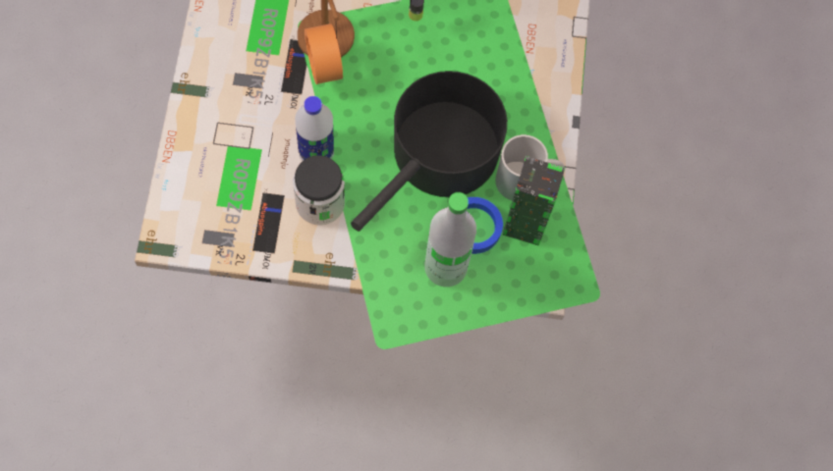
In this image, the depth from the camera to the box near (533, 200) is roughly 2.09 meters.
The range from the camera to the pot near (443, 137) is 2.33 meters.
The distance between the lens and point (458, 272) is 2.17 meters.
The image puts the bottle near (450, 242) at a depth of 2.05 meters.
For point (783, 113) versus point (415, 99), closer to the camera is point (415, 99).
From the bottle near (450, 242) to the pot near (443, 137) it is 0.34 meters.
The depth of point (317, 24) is 2.39 meters.
